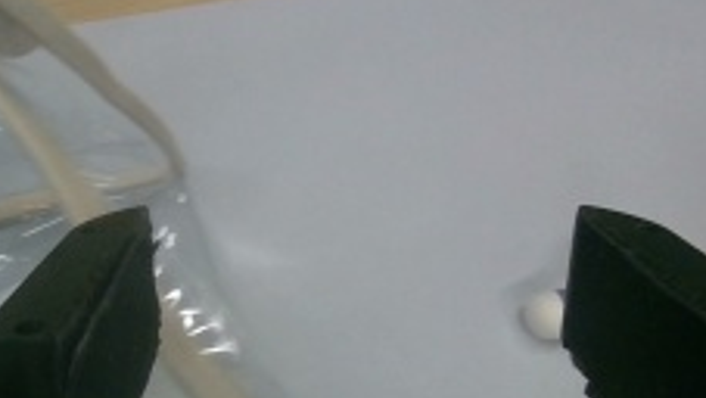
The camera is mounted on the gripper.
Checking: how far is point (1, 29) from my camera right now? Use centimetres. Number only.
19.9
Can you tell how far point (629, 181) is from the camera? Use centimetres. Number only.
44.7
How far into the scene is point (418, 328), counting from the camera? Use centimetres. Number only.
36.0
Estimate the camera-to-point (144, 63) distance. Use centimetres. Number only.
37.2
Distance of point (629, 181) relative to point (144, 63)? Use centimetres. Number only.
30.9
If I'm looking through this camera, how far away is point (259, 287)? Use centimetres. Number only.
34.2
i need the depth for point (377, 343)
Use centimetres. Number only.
34.9
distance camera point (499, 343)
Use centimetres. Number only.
37.1
